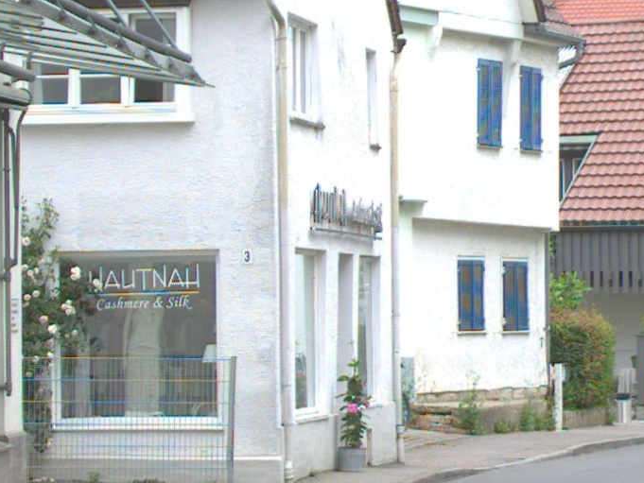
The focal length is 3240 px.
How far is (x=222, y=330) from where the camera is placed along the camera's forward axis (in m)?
36.1

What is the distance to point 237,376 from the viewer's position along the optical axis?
1418 inches

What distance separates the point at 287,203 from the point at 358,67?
3.69m

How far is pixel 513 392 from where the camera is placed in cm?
4943

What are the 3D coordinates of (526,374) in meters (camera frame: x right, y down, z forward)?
(3.14, 2.04, 49.73)

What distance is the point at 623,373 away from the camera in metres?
55.0

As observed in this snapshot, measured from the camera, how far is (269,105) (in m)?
31.1

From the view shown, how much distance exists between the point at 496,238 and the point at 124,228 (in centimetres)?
1829

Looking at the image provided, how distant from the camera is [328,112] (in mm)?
33217

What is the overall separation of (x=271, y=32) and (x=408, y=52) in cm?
672

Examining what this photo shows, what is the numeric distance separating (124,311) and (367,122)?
173 inches

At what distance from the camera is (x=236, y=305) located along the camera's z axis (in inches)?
1492

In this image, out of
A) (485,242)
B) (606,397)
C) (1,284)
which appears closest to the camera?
(1,284)

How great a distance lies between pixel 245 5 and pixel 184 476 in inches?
178

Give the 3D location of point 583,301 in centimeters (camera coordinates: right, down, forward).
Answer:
(445, 102, 5499)

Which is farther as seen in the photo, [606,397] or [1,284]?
[606,397]

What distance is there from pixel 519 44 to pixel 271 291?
60.9 feet

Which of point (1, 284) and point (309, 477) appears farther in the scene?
point (309, 477)

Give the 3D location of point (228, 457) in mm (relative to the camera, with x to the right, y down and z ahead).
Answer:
(-895, 2061, 31018)

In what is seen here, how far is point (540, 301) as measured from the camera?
50230 mm

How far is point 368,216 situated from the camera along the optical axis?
34.2 m

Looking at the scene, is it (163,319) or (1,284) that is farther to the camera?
(163,319)

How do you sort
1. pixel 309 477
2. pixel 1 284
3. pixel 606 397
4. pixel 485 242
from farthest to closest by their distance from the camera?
pixel 606 397 > pixel 485 242 > pixel 309 477 > pixel 1 284
